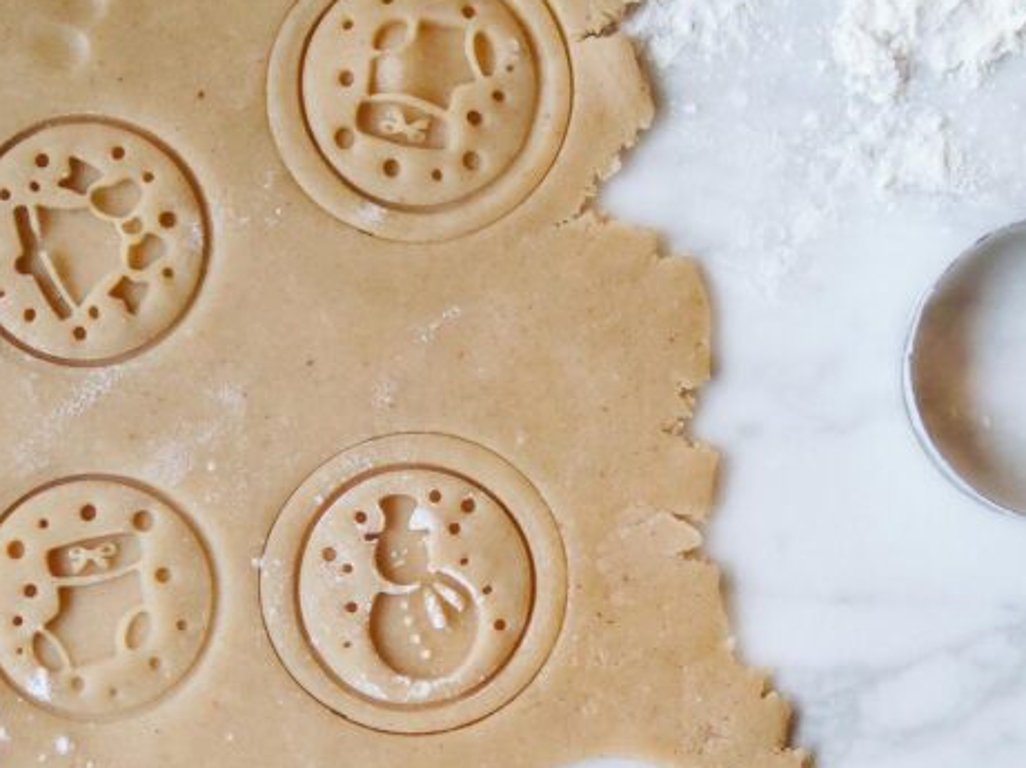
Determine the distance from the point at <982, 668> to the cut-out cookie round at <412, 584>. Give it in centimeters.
14.0 cm
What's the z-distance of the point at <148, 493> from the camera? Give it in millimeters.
696 mm
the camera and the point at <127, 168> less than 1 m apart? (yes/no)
yes
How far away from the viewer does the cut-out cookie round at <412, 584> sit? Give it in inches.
27.3 in
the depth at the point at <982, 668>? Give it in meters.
0.701 m
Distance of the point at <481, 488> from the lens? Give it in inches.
27.3 in
